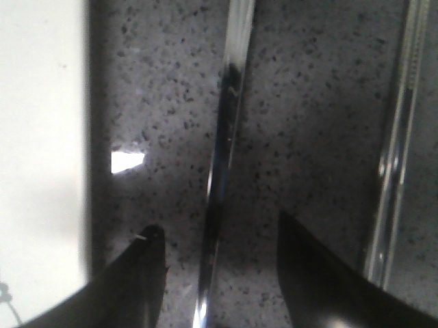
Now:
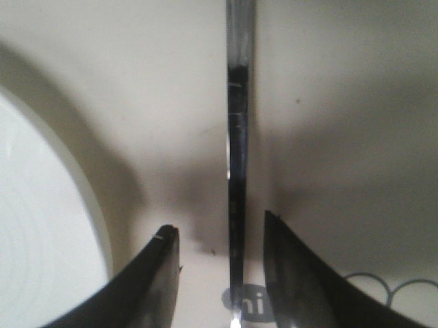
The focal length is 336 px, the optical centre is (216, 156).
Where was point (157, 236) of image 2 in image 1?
on the gripper
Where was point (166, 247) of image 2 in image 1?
on the gripper
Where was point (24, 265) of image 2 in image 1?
out of view
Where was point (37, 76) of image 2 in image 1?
out of view
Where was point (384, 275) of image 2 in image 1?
out of view
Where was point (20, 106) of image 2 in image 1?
out of view
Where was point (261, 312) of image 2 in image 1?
out of view
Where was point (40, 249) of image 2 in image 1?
out of view
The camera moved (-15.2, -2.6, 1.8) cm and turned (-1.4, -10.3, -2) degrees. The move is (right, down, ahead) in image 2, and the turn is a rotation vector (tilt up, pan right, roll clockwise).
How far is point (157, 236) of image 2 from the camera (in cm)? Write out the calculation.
Same point in image 1: it moves with the camera, so can't triangulate
Depth: about 10.2 cm
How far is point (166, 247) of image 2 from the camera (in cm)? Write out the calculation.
Same point in image 1: it moves with the camera, so can't triangulate
Depth: about 9.5 cm
